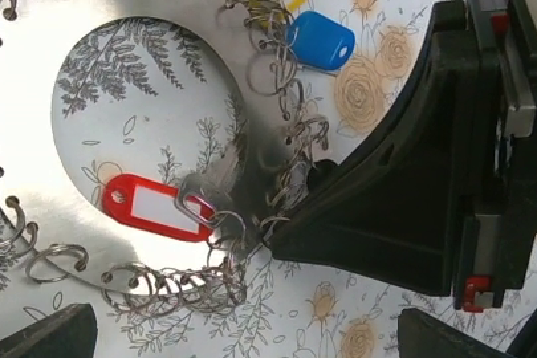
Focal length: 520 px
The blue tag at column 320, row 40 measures 23 millimetres across.
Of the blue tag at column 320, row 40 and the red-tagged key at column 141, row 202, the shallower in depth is the red-tagged key.
